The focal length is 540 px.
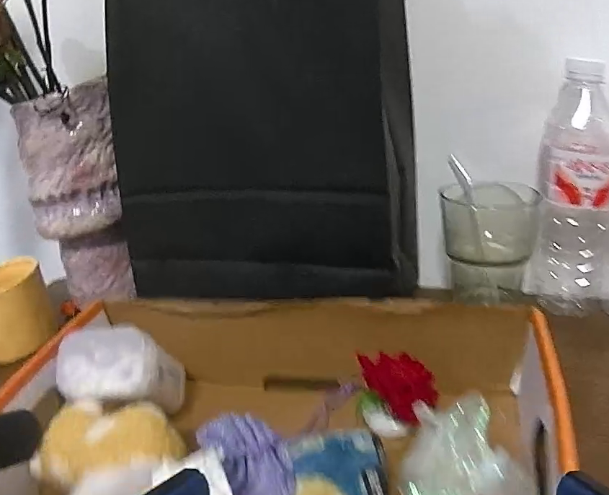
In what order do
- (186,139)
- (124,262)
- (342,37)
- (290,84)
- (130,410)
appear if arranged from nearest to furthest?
(130,410), (342,37), (290,84), (186,139), (124,262)

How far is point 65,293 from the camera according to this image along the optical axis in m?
0.600

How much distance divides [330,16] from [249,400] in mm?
281

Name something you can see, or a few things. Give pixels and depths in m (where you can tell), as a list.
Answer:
- open cardboard box [312, 344]: 0.371 m
- glass [489, 236]
- crinkly clear wrapper [467, 492]
- red flower [398, 380]: 0.308 m
- purple pouch [258, 463]: 0.273 m
- yellow-and-white plush toy [114, 441]: 0.267 m

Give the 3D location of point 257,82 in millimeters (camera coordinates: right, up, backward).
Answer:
(-38, 127, -399)

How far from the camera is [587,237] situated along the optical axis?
406mm

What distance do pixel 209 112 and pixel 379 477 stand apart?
0.307m

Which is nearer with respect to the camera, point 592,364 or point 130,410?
point 130,410

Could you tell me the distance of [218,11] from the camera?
395 mm

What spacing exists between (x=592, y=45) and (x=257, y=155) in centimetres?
29.7

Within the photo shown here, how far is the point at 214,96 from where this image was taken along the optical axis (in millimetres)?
418

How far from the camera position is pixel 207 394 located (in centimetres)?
39.4

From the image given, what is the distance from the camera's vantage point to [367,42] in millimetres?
351

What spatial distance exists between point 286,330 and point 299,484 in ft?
0.453

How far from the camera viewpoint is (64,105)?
0.464 metres

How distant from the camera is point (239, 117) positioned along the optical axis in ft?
1.364

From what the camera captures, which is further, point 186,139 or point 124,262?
point 124,262

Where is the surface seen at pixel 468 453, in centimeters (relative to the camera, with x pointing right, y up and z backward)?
(7.5, -9.4, -22.5)
